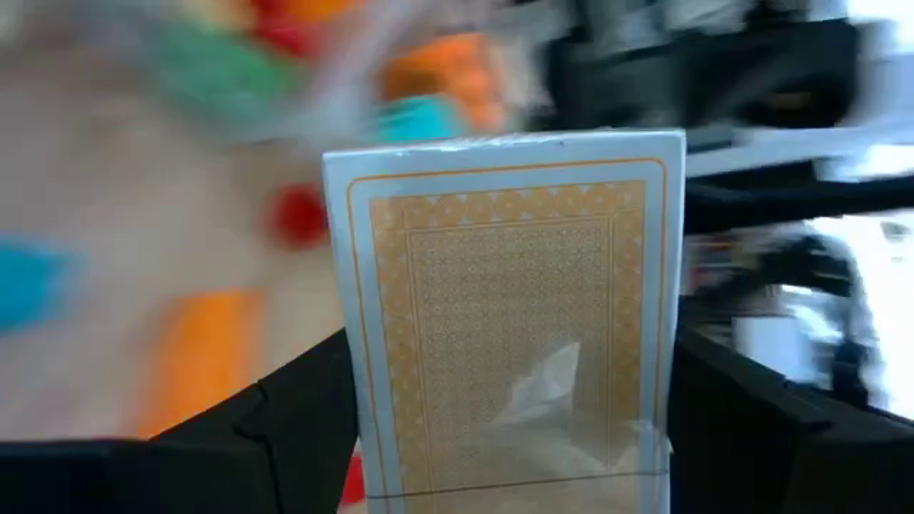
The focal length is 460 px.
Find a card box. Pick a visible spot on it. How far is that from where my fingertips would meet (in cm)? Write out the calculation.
Where the fingertips would meet: pixel (504, 342), depth ≈ 11.0 cm
Card box: pixel (503, 309), depth ≈ 8.8 cm
Ahead = object depth - fingertip depth = 8.8 - 11.0 = -2.2 cm
Right of the fingertips ≈ -0.2 cm
Down from the fingertips ≈ -1.0 cm
Total distance = √(ahead² + right² + down²) = √((-2.2)² + (-0.2)² + (-1.0)²) = 2.4 cm
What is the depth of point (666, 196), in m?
0.083
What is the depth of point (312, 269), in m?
0.325
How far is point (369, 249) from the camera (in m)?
0.084
